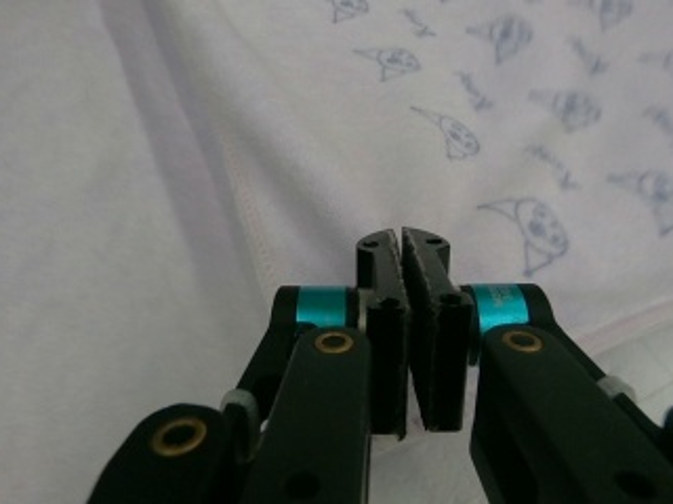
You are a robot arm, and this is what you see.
[request] The spot at 636,349 or the towel at pixel 64,211, which one's closer? Reply in plain English.
[reply] Closer: the spot at 636,349
[request] need distance the towel at pixel 64,211 to the spot at 436,152
Round it. Reply in plain English.
[reply] It's about 6 inches.
[request] Distance of the spot at 291,418 from the lens? Round it. Reply in plain English.
[reply] I'd estimate 2 inches.
[request] What's the depth of the spot at 623,246 in this frame? Round it. Reply in plain English.
[reply] It's about 6 inches away.
[request] Let me know the depth of the spot at 102,124. Round it. Reply in plain English.
[reply] It's roughly 9 inches from the lens.
[request] How far back from the lens is the spot at 436,152? Round it. Reply in plain English.
[reply] Close to 7 inches.
